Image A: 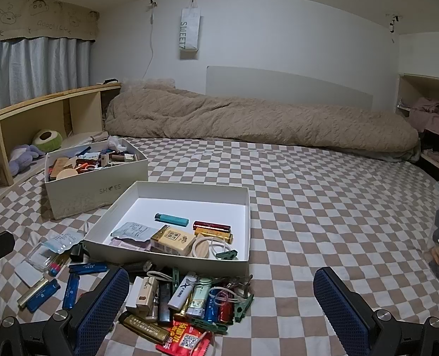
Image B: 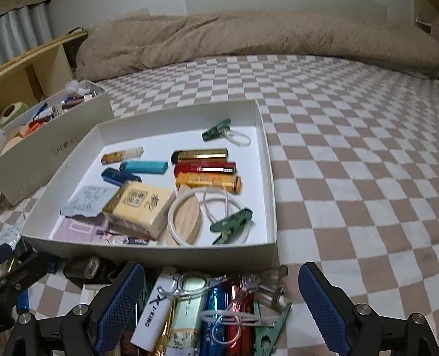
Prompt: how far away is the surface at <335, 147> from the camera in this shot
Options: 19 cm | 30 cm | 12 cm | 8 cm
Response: 30 cm

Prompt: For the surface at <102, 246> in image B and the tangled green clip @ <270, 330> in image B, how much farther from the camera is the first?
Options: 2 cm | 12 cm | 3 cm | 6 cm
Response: 3 cm

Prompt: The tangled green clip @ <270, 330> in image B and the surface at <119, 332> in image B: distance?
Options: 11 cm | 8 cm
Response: 11 cm

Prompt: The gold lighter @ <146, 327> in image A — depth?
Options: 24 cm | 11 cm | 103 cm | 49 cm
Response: 24 cm

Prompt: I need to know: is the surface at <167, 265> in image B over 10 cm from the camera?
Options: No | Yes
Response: Yes

